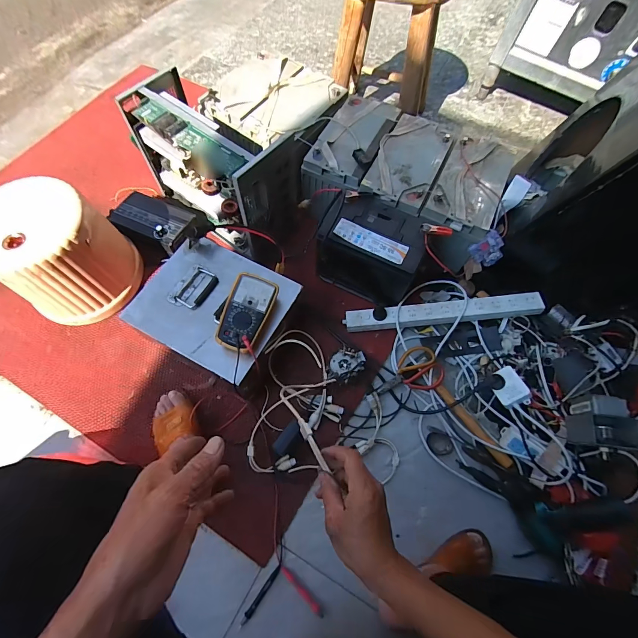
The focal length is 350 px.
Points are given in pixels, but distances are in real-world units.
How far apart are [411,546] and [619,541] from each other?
422 millimetres

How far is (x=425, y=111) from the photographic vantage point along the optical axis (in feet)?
4.35

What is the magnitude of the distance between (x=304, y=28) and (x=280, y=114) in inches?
35.15

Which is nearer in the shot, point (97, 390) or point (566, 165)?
point (97, 390)

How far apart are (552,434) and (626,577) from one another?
0.30 meters

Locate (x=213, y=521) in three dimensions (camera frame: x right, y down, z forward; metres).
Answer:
(-0.222, 0.428, 0.730)

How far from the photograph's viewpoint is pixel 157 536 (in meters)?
0.26

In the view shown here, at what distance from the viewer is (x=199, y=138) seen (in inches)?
30.84

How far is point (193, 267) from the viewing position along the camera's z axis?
2.610 ft

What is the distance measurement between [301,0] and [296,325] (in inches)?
64.73

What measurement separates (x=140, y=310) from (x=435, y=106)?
4.295 ft

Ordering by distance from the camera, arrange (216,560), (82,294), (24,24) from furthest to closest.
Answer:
(24,24) > (82,294) > (216,560)

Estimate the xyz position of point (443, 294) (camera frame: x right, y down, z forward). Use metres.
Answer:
(0.348, -0.070, 0.964)

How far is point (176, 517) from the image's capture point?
10.99 inches

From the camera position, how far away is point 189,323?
740mm

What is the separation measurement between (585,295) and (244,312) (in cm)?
82.5

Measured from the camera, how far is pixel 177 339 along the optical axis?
0.72 meters

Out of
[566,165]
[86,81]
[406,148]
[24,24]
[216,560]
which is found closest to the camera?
[216,560]

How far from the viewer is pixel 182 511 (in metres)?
0.28

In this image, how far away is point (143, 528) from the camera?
0.856ft

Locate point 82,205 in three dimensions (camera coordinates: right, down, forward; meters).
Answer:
(-0.523, -0.250, 0.765)

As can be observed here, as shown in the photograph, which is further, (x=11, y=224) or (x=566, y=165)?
(x=566, y=165)

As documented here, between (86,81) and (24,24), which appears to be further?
(24,24)
